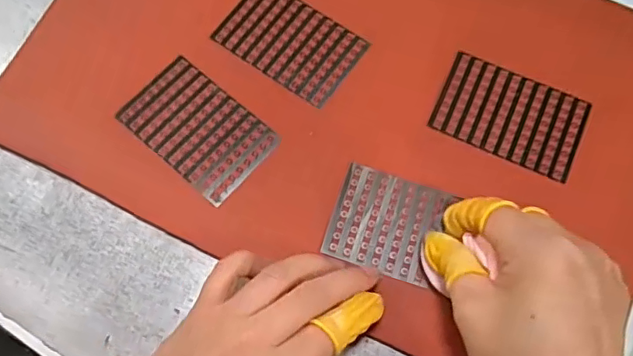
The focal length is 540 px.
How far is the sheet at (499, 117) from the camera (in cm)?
32.6
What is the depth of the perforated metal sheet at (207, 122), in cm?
32.0
